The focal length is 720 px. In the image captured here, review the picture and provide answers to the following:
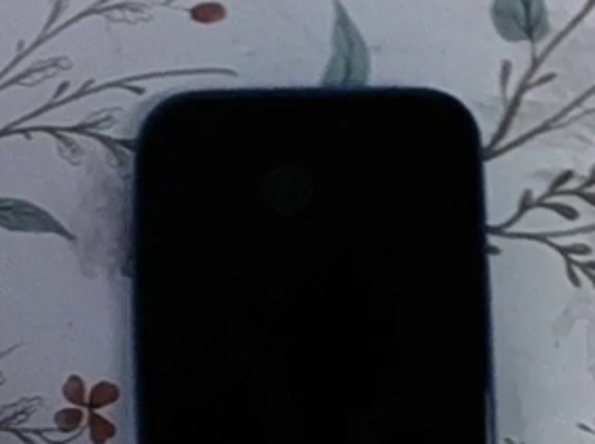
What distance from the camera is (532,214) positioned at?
5.95 inches

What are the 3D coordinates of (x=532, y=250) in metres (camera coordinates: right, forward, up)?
(0.050, 0.150, -0.006)

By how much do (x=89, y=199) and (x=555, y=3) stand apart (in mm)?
117

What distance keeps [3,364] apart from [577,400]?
125mm

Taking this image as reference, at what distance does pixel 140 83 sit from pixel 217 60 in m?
0.02

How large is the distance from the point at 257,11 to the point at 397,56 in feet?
0.11

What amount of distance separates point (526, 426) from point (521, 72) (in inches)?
3.12

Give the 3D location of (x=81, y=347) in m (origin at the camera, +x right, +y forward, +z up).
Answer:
(-0.046, 0.149, -0.026)

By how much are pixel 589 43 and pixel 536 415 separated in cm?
8.8

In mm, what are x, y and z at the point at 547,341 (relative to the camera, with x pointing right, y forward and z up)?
(53, 146, -26)

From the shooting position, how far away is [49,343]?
0.489 feet

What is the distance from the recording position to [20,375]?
14.8 cm

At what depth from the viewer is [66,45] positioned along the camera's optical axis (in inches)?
6.31

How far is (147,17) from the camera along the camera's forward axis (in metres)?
0.16

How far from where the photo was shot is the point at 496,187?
152mm

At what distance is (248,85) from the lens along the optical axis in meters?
0.16

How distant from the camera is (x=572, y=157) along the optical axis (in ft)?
0.50

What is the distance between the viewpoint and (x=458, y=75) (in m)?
0.16
